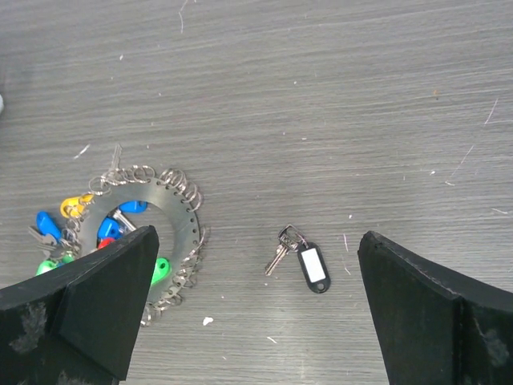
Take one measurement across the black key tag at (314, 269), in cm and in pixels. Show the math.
True size ≈ 4.7 cm
Endpoints: (305, 243), (322, 292)
Apparent size = √((322 - 305)² + (292 - 243)²) = 52 px
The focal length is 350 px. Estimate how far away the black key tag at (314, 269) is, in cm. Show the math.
Distance from the camera = focal length · true size / apparent size = 350 · 4.7 / 52 = 31.6 cm
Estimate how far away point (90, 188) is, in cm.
38.8
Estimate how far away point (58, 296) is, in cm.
8.1
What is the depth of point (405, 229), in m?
0.32
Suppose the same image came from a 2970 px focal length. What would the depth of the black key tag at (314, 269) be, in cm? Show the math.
Distance from the camera = focal length · true size / apparent size = 2970 · 4.7 / 52 = 268.4 cm
